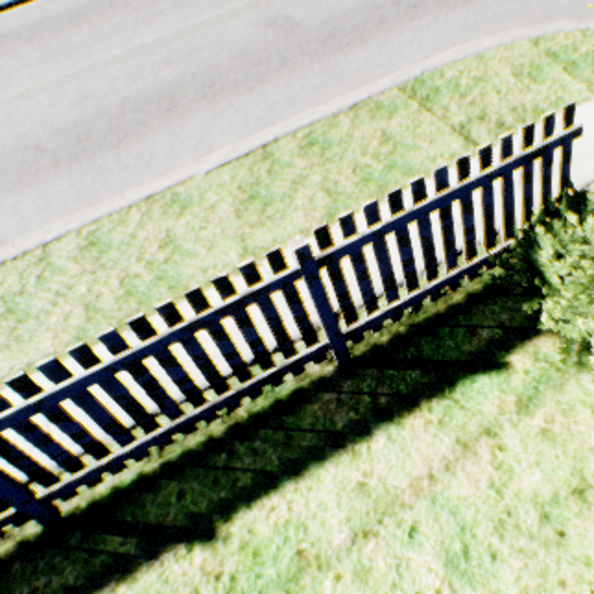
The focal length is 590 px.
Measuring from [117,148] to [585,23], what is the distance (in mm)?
6439

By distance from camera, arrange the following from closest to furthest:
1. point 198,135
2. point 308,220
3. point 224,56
point 308,220, point 198,135, point 224,56

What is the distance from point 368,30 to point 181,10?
3.98 metres

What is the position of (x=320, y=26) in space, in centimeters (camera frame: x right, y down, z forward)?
(48, -410, 981)

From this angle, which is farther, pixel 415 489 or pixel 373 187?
pixel 373 187

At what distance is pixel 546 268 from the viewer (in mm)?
4412

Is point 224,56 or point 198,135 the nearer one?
point 198,135

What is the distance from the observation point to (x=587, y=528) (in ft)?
11.1

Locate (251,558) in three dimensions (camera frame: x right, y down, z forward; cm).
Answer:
(-29, 180, 399)

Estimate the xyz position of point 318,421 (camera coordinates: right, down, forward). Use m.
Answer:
(0.19, 1.00, 4.61)

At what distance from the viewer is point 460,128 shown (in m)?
6.71

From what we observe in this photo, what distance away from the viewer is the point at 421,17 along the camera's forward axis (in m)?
9.11

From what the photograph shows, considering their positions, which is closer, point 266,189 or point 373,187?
point 373,187

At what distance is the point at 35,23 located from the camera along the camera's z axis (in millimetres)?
13043

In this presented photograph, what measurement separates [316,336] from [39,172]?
558 cm

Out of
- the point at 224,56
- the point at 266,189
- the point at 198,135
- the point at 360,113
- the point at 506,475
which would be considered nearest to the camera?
the point at 506,475

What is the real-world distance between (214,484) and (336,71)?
626 cm

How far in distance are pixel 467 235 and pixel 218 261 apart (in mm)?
2597

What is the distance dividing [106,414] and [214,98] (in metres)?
5.81

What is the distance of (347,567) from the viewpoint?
3720 millimetres

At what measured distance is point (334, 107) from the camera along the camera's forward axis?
774 centimetres

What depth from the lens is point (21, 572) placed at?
448 centimetres

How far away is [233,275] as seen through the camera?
236 inches
